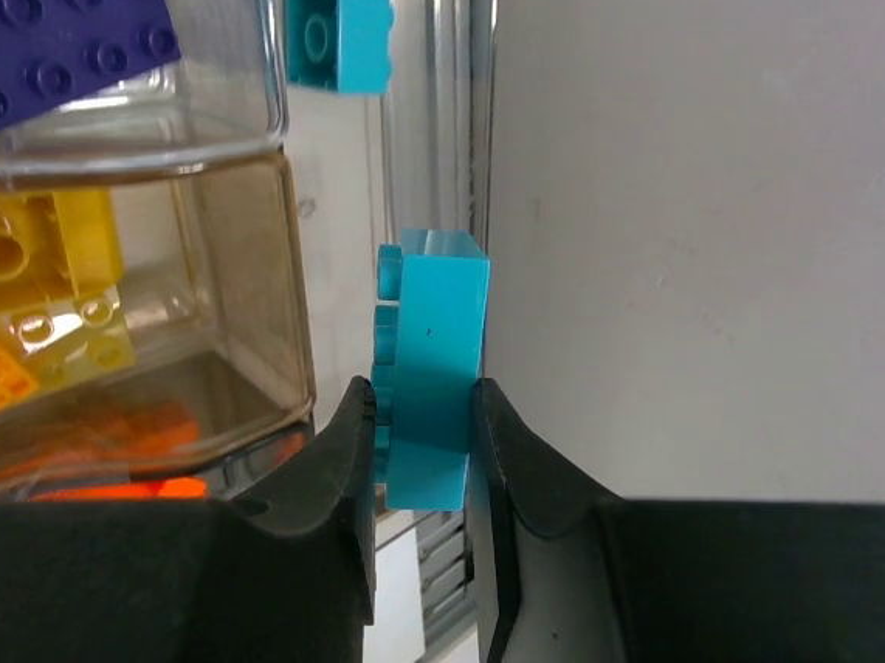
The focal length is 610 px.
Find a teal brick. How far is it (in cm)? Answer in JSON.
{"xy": [440, 335], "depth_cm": 13.5}
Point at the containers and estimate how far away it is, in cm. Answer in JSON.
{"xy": [290, 309], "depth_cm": 16.9}
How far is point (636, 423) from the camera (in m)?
0.325
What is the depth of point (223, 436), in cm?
17.4
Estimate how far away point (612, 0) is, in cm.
25.2
